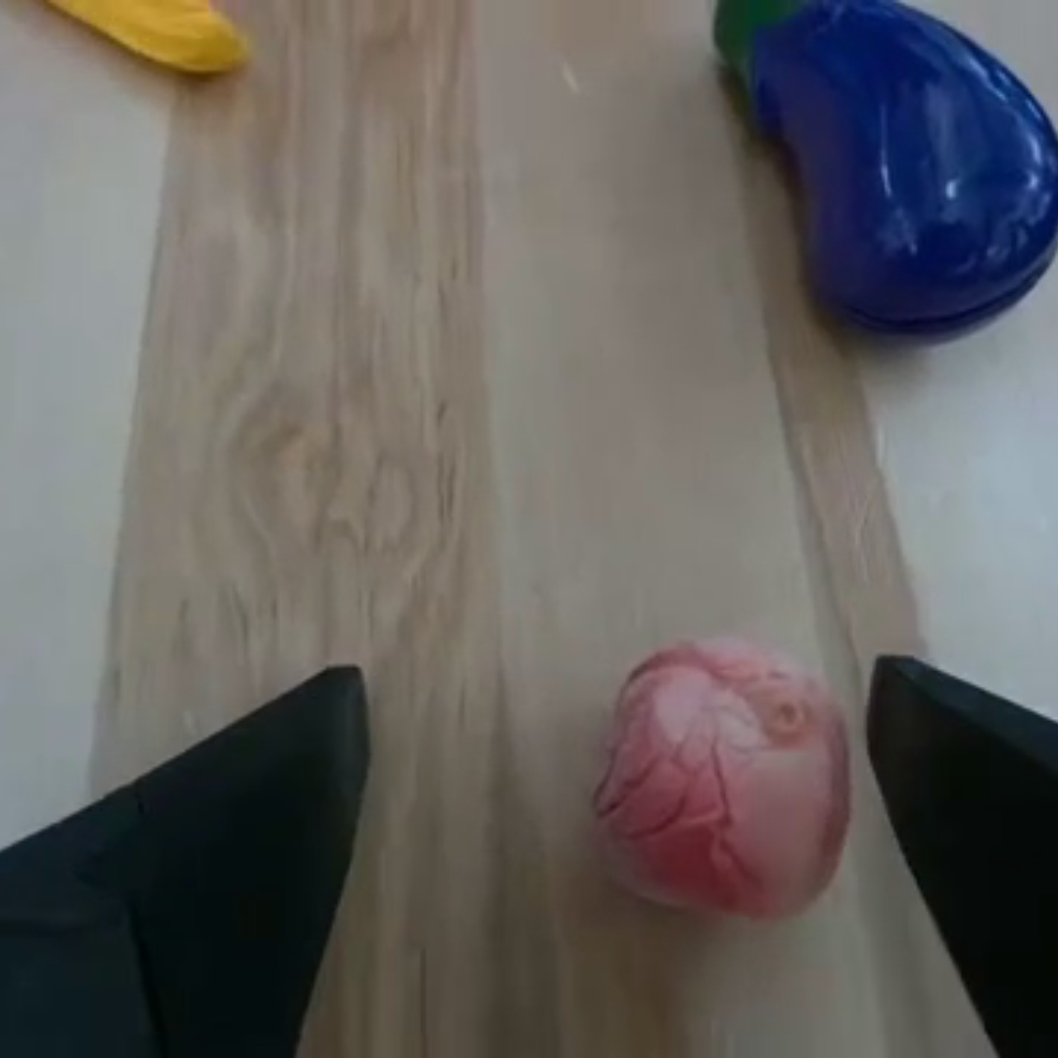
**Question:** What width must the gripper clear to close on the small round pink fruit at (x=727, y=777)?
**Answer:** 2.6 cm

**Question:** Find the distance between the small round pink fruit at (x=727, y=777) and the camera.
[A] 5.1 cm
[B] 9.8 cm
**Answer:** B

